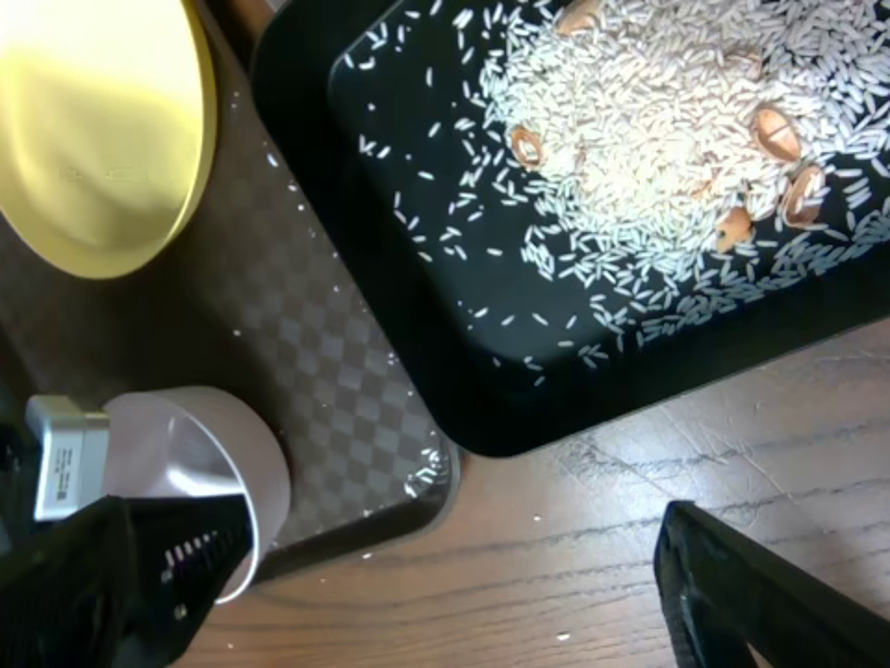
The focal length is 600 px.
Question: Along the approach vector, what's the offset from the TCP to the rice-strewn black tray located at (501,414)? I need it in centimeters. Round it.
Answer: 14 cm

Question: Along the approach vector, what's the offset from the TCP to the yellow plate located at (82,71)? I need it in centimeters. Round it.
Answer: 27 cm

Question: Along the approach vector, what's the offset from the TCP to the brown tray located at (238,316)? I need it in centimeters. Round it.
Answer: 22 cm

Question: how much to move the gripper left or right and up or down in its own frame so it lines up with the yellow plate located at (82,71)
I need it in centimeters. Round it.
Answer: 16 cm to the left / 7 cm up

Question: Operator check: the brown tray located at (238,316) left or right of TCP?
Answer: left

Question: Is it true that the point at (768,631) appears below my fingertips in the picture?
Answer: yes

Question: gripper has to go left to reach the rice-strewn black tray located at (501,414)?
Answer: no

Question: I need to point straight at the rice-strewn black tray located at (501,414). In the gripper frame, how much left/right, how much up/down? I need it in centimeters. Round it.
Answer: 5 cm to the right / 7 cm down

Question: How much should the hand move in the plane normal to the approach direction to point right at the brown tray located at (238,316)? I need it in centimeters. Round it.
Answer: 8 cm to the left / 5 cm down

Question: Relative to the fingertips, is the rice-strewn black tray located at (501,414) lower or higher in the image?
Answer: higher

